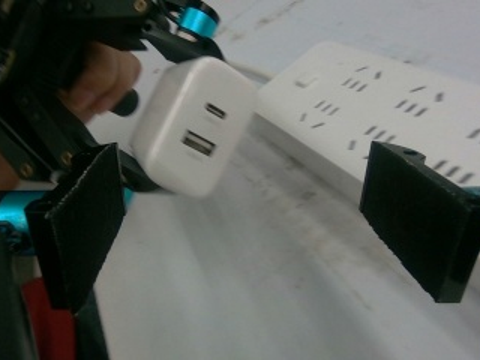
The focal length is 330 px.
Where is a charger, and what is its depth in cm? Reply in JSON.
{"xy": [195, 128], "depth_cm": 11.7}
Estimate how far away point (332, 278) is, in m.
0.177
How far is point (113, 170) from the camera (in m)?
0.106
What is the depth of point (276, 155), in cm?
24.7
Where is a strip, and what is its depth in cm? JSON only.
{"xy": [417, 113], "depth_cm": 18.3}
